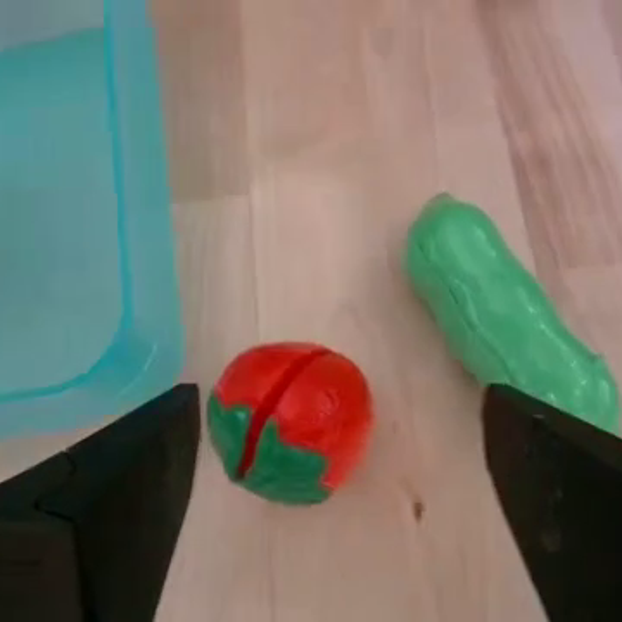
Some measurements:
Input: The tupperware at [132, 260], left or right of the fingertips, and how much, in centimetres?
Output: 6.7 cm left
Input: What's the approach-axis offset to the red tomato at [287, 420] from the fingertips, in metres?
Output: 0.024 m
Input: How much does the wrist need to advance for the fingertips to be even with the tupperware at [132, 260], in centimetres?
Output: 9.9 cm
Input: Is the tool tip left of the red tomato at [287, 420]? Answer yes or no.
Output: no
